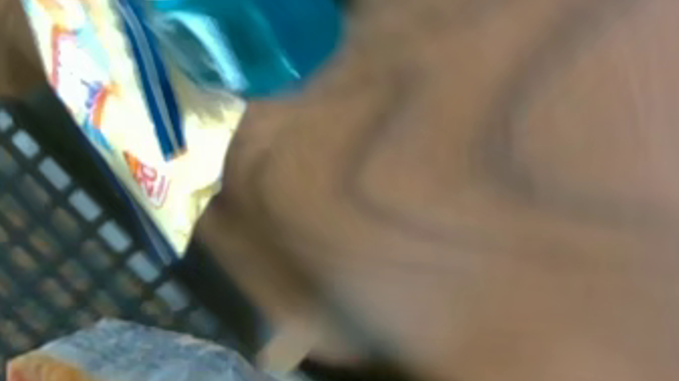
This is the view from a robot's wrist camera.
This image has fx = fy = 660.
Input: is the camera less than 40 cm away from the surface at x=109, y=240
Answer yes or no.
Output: no
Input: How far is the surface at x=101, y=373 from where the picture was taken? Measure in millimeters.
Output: 99 mm.
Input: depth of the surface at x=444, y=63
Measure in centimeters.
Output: About 18.4 cm from the camera.
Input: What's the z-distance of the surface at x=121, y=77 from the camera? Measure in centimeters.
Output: The depth is 23.9 cm.
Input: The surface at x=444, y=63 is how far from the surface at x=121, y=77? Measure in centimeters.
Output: Estimated: 12.3 cm.
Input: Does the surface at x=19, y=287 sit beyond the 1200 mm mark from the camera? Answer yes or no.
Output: no
